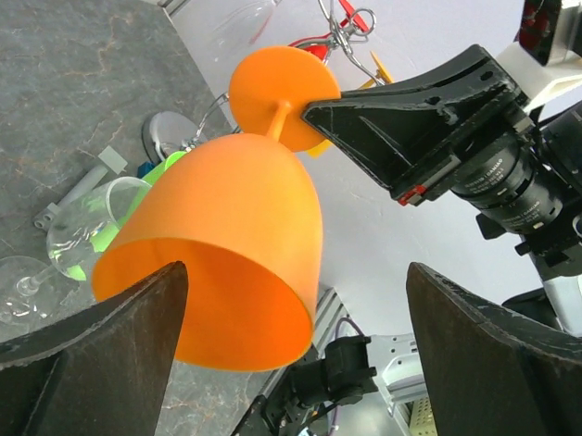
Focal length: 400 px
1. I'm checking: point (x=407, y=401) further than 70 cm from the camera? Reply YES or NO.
YES
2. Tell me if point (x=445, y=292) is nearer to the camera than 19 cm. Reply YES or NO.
YES
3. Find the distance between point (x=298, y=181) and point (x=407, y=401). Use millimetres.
923 mm
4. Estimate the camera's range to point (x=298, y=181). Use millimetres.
169 mm
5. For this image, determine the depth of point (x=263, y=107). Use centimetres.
26.0 cm
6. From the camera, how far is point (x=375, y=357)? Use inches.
22.1 in
